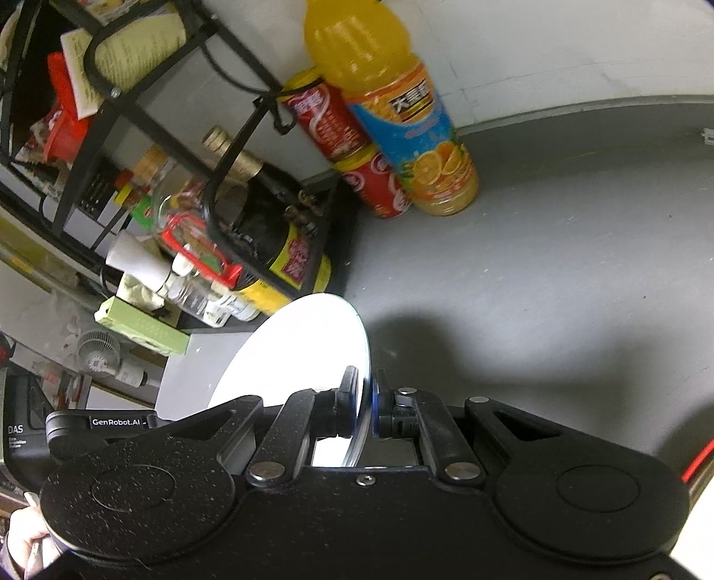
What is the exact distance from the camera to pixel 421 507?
4.8 cm

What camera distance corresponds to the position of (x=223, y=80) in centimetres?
29.4

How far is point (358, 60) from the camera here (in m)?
0.20

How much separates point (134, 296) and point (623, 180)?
73.1 centimetres

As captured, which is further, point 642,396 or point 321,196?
point 321,196

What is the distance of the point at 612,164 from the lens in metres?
0.26

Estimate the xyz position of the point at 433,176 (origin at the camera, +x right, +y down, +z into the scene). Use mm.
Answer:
(61, -117, 294)

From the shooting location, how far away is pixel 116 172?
0.44m

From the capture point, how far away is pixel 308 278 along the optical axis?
316 mm

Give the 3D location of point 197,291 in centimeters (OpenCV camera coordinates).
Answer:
(-23.9, -1.1, 41.7)

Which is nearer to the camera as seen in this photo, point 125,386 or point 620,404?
point 620,404

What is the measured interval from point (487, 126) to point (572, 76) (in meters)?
0.12

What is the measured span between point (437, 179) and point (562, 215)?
0.13 metres

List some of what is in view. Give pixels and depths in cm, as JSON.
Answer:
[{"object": "grey counter", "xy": [558, 267], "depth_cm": 25.7}, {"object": "orange juice bottle", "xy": [401, 111], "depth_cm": 23.8}]

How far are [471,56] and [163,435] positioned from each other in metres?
0.36

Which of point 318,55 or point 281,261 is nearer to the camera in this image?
point 318,55

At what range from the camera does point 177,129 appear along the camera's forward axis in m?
0.36

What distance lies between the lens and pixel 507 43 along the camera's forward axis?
227 mm
